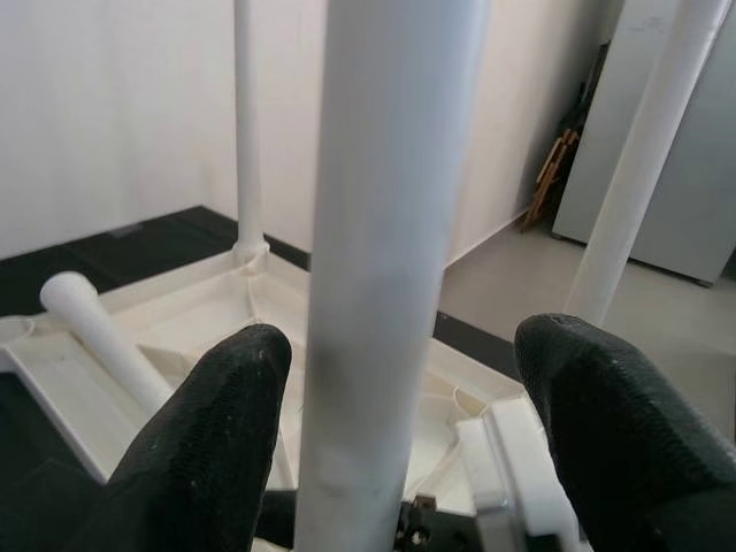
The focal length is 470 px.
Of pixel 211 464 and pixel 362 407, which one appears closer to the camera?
pixel 211 464

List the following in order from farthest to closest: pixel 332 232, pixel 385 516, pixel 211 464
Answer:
pixel 385 516, pixel 332 232, pixel 211 464

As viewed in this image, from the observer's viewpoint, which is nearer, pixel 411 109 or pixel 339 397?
pixel 411 109

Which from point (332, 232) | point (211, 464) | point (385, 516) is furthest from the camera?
point (385, 516)

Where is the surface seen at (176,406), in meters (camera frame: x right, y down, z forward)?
(-0.028, 0.019, 0.068)

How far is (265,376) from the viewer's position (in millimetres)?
82

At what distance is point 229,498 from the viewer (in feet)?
0.212

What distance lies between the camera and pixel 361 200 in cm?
8.3

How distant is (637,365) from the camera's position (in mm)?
70

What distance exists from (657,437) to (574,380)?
0.018m

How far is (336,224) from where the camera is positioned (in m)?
0.086

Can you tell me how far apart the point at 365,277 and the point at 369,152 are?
0.076 ft

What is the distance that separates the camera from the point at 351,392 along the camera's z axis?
0.096m

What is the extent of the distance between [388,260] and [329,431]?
42mm

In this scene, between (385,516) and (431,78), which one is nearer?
(431,78)

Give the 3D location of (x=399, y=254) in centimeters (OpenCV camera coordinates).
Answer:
(0.6, -0.4, 8.7)

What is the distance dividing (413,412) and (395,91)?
0.069 metres

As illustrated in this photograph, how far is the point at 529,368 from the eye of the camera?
9.6 cm

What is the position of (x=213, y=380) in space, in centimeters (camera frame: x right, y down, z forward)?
(-2.5, 1.7, 7.3)

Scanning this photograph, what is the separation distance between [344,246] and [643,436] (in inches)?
2.20

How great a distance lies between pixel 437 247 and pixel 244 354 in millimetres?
41

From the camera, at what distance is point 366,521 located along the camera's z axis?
0.109 m

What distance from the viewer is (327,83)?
0.081 m
